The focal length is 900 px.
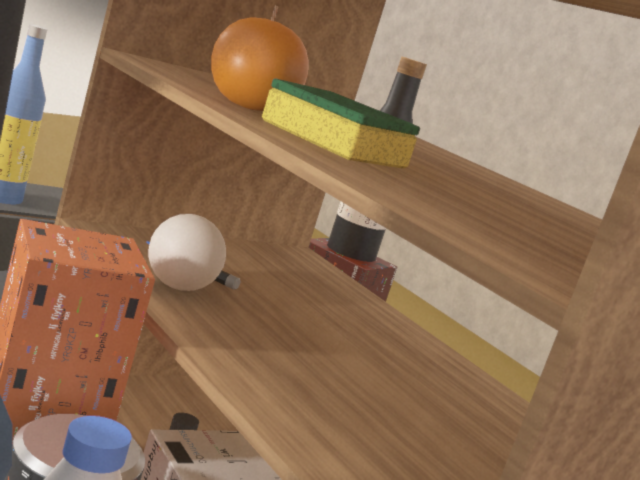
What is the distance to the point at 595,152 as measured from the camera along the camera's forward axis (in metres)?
3.51

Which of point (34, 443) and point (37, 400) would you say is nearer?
point (34, 443)

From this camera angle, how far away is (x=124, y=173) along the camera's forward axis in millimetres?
763

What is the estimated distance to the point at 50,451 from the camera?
1.610 feet

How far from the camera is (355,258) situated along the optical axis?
1.02 meters

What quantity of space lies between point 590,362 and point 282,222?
0.55 meters

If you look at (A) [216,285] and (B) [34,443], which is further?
(A) [216,285]

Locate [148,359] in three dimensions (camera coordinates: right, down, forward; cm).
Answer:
(-16.2, 11.3, 84.6)

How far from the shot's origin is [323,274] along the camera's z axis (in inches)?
32.44

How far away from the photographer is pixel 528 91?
12.509 ft

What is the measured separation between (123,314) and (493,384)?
292 mm

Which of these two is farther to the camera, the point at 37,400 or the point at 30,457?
the point at 37,400

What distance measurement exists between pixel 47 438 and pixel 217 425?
30.8 centimetres

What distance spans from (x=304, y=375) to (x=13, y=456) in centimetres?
18.6

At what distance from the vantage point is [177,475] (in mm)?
583

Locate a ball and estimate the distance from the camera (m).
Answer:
(187, 252), 0.636 m

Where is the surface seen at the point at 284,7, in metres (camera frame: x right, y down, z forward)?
(-0.031, -0.204, 0.787)

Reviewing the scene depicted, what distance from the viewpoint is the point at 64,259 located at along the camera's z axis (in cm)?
52.2
